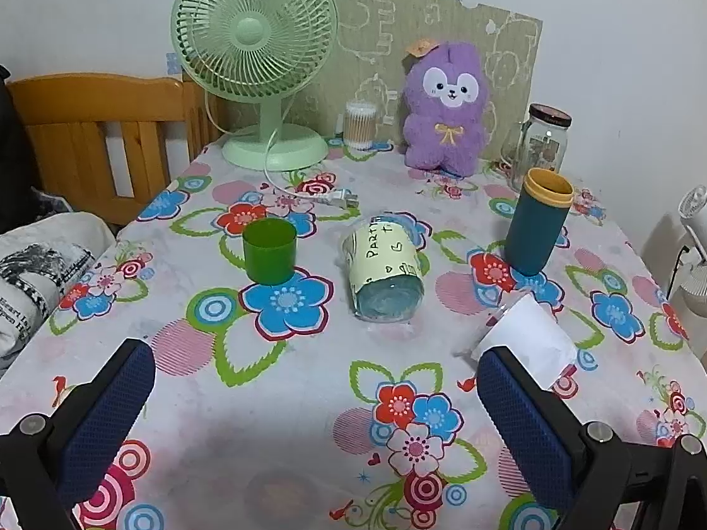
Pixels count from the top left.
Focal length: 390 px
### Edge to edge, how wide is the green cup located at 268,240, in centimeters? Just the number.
4.7

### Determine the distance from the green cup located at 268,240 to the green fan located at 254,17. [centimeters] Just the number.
27.3

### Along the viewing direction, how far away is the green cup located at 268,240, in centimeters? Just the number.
38.2

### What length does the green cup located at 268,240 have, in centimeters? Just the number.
6.8

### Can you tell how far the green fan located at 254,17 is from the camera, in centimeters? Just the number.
41.9

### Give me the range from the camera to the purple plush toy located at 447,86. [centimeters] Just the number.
55.6

